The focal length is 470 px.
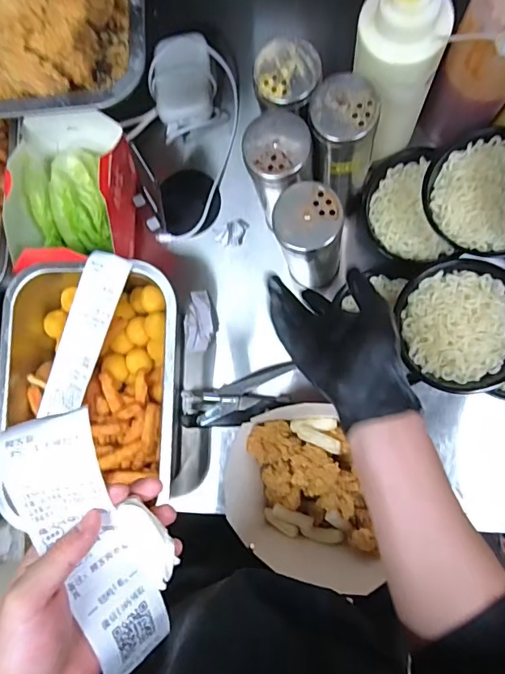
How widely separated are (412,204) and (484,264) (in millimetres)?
113

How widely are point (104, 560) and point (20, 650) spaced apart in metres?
0.07

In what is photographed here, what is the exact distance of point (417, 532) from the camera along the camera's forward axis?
13.56 inches

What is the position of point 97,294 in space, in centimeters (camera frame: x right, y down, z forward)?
(-17.9, -4.9, 54.8)

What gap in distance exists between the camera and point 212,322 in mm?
630

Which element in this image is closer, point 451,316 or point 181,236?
point 451,316

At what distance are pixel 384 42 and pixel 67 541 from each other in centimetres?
46.1

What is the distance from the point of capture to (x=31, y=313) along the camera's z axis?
59.9 centimetres

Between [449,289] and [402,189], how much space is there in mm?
143

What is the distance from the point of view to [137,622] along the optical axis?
33.1 centimetres

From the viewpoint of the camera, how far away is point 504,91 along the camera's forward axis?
46.9 cm

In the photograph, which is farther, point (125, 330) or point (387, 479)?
point (125, 330)

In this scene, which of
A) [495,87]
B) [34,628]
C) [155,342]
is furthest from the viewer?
[155,342]

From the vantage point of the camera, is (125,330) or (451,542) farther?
(125,330)

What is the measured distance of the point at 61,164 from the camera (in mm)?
592

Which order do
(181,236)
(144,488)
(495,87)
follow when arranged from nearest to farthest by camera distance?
(144,488), (495,87), (181,236)

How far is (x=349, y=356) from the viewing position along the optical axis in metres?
0.39

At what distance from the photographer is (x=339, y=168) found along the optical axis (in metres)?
0.47

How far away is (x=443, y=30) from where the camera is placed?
40.2 cm

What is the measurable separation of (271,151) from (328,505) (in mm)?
371

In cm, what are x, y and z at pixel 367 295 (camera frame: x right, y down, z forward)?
(10.1, -3.6, 41.4)

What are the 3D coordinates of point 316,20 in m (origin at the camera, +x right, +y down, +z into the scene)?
(0.117, -0.573, 0.859)

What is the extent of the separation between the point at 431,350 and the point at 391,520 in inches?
8.44
